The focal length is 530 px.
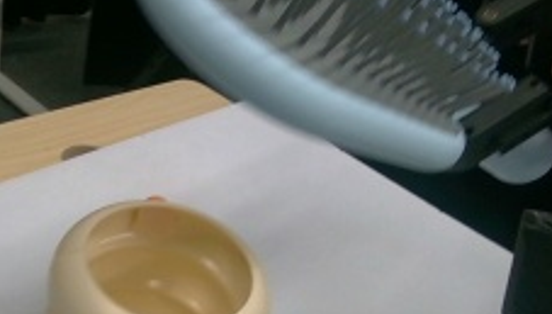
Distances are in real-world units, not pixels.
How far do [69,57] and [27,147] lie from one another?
170.8cm

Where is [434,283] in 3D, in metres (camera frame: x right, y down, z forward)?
(0.132, 0.109, 0.466)

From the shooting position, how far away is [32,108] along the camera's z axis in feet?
5.199

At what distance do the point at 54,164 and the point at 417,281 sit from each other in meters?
0.320

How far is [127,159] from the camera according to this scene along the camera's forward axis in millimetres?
458

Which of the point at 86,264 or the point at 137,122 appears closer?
the point at 86,264

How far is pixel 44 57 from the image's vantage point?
193.9cm

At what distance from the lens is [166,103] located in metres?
0.609

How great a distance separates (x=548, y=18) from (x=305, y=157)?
0.371m

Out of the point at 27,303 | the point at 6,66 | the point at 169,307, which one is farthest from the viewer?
the point at 6,66

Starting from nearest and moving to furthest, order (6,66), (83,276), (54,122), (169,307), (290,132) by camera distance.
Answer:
(83,276) < (169,307) < (54,122) < (290,132) < (6,66)

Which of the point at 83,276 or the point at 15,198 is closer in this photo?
the point at 83,276

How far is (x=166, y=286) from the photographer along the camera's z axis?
267mm

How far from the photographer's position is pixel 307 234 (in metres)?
0.461

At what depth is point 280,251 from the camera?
1.406 ft

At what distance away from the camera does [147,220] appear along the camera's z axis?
10.34 inches

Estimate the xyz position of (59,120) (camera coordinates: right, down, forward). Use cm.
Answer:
(-21.7, -3.7, 50.5)

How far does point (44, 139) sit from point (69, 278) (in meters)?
0.305

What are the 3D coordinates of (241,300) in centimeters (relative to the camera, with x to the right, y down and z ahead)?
(-1.6, 6.7, 24.3)

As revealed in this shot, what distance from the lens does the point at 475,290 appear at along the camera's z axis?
1.572 ft

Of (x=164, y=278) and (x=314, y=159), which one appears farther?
(x=314, y=159)

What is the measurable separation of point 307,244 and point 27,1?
2.017 metres

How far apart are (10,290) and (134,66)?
135.1 centimetres
